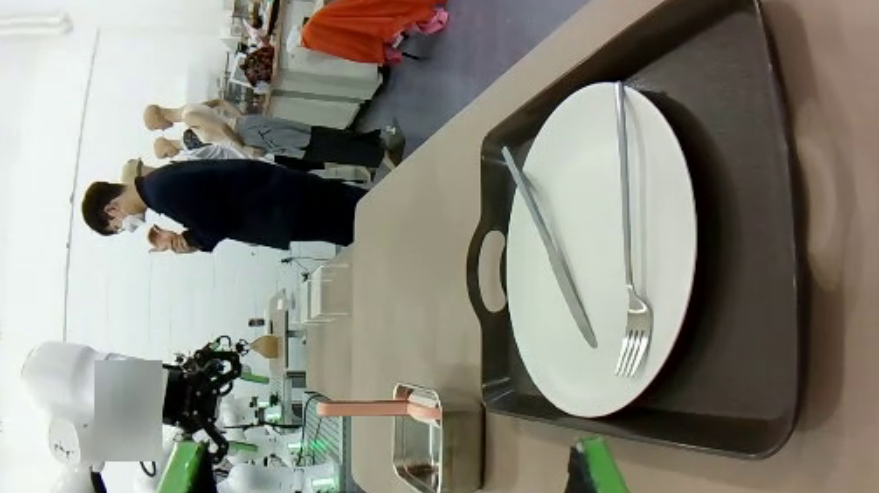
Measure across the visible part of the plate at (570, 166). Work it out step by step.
True span ~ 23.6 cm
Edge pixels: (584, 416), (615, 112)
Span in pixels = sqrt((615 - 584)**2 + (416 - 112)**2) = 306 px
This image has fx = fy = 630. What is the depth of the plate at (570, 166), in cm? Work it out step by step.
Distance = focal length * true span / span in pixels = 630 * 23.6 / 306 = 48.6 cm
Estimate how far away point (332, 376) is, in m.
2.520
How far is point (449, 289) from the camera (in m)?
0.830
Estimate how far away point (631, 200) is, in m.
0.435
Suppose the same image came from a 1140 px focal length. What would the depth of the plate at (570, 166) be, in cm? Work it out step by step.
Distance = focal length * true span / span in pixels = 1140 * 23.6 / 306 = 87.9 cm
